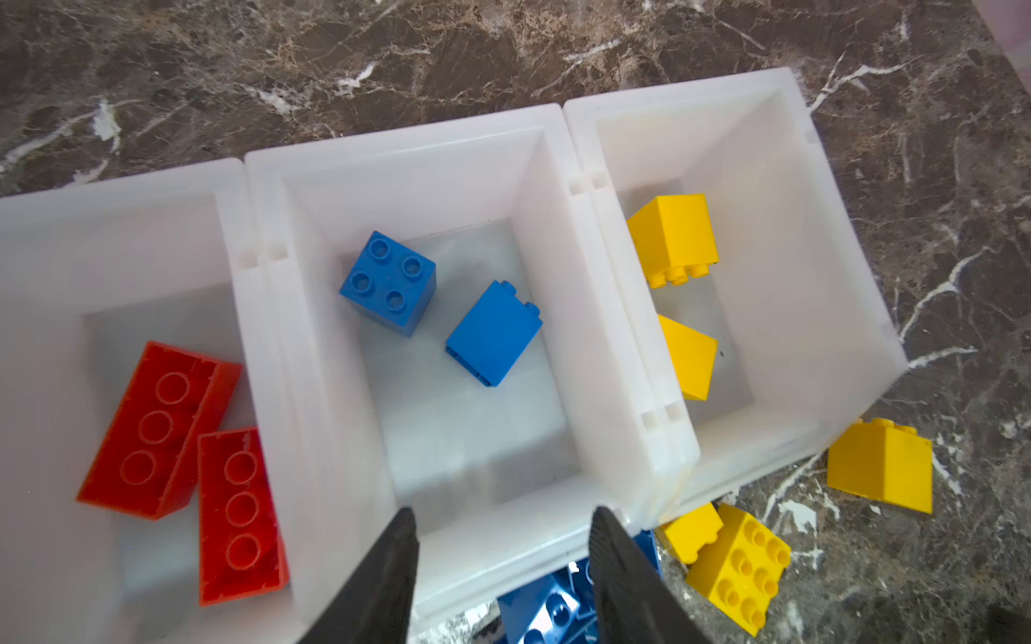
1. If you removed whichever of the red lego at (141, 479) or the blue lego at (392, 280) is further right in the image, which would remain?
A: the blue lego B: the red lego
B
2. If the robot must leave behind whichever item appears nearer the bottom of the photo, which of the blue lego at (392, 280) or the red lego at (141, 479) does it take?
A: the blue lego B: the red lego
A
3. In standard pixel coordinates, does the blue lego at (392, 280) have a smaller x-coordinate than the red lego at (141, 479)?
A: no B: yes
A
